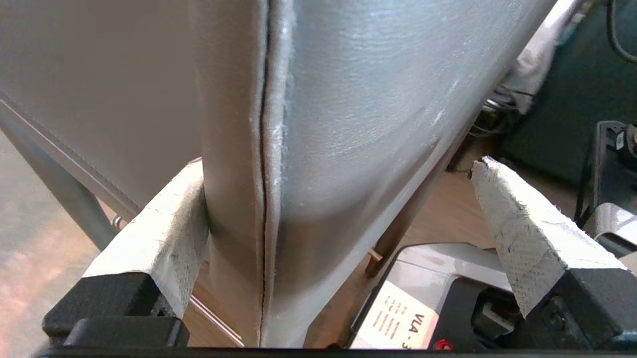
Operator: So how far away from us is point 522,95 in this picture in cm?
Robot: about 86.9 cm
Operator: What is the depth value of point 555,27 in cm?
Robot: about 80.9 cm
Operator: how far away is point 18,193 from point 522,95
In cm, please.
Robot: about 132.6 cm
